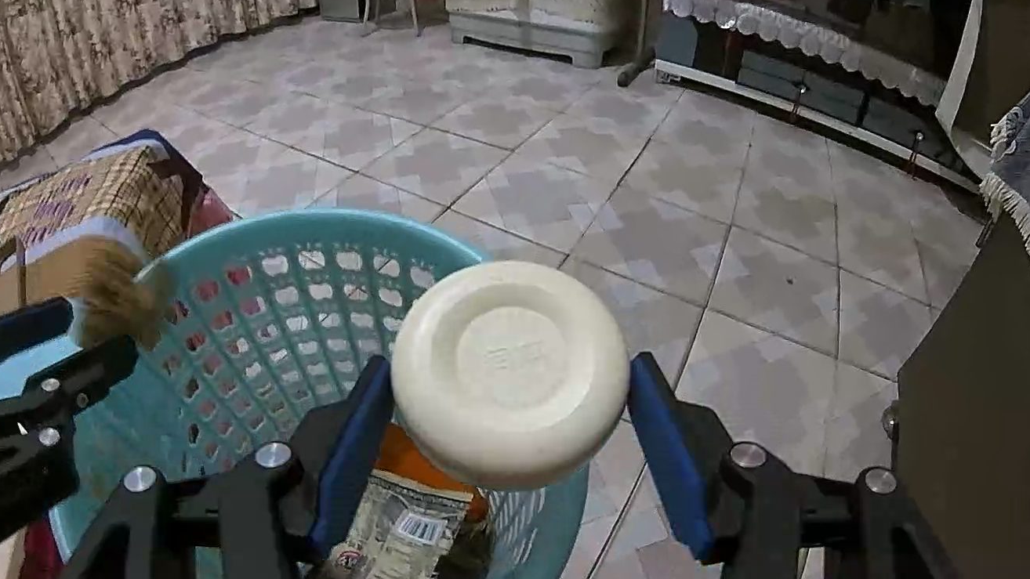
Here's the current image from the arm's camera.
| the round white lid near 508,358–the basket near 286,302 distance | 9 inches |
| true width of the round white lid | 2 inches |
